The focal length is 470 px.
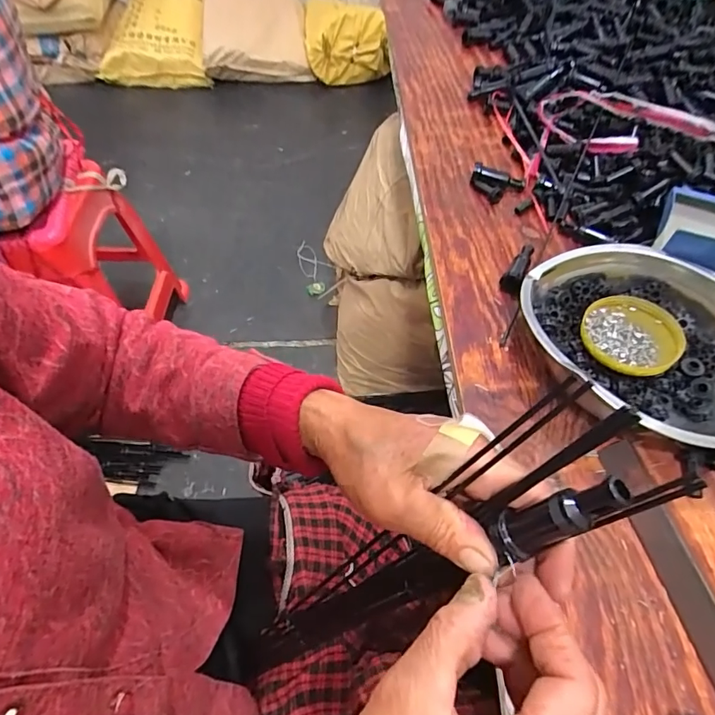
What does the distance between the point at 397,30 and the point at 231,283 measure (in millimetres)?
977

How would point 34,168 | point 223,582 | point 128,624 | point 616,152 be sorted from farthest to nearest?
point 34,168 → point 616,152 → point 223,582 → point 128,624

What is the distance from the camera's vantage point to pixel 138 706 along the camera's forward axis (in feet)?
0.800

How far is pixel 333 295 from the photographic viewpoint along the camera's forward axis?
152.7 cm

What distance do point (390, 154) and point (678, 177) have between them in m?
0.554

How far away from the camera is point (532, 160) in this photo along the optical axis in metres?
0.624

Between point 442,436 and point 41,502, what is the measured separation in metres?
0.178

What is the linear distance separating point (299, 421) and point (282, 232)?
153.2 cm

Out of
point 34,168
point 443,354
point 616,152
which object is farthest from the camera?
point 34,168

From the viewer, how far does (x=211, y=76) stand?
235.4cm

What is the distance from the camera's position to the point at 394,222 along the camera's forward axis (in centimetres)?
96.6

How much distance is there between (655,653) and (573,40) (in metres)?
0.848

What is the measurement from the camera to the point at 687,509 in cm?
37.8

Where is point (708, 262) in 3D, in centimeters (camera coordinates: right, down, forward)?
(32.9, -8.9, 44.2)

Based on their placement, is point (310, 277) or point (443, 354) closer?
point (443, 354)

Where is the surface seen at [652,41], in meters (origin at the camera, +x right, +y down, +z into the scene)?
(0.466, -0.500, 0.746)

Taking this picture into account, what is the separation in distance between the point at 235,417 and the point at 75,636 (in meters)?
0.131

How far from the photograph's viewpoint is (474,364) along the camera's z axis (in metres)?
0.453

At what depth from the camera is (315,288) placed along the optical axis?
155.9cm

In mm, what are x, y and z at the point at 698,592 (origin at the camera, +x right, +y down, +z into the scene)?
(243, 167, 336)

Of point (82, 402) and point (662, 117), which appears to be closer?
point (82, 402)

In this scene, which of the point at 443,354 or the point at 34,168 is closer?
the point at 443,354

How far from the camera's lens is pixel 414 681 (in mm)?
184
